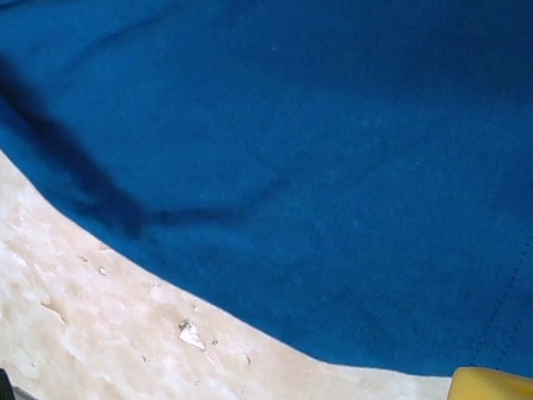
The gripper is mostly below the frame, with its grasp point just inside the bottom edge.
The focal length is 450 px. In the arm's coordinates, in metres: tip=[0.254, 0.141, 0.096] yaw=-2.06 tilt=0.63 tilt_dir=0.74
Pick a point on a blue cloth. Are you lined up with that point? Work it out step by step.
Blue cloth: at (332, 138)
Going straight down, the gripper lands at: (362, 271)
Gap right in the image: about -0.014 m
Gap up in the image: about 0.047 m
Image right, in the arm's axes = (cos(yaw), sin(yaw)) = (cos(-2.06), sin(-2.06)) = (-0.470, -0.883)
Image up, in the arm's axes = (-sin(yaw), cos(yaw)) = (0.883, -0.470)
Move = gap right * image right + gap up * image up = -0.014 * (-0.470, -0.883) + 0.047 * (0.883, -0.470) = (0.048, -0.010) m
New position = tip + move = (0.254, 0.141) + (0.048, -0.010) = (0.302, 0.131) m
Distance to move = sqrt(0.048^2 + (-0.010)^2) = 0.049 m
Lined up (within 0.02 m)? 0.049 >= 0.02, so no
